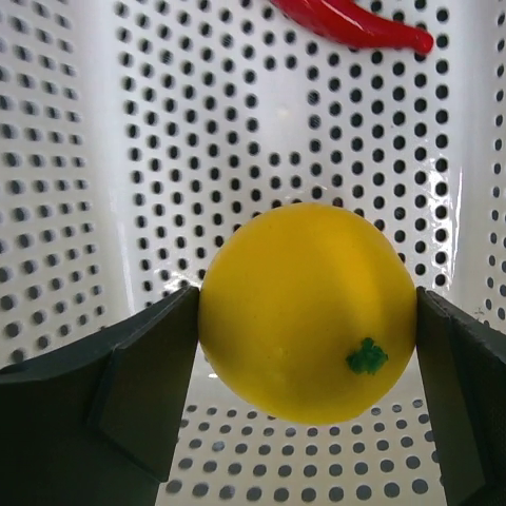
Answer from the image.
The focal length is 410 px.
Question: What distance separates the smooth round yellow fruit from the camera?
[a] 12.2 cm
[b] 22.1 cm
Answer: [a] 12.2 cm

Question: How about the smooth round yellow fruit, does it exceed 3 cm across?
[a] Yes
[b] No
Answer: [a] Yes

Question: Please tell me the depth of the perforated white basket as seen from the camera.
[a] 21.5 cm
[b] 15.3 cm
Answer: [a] 21.5 cm

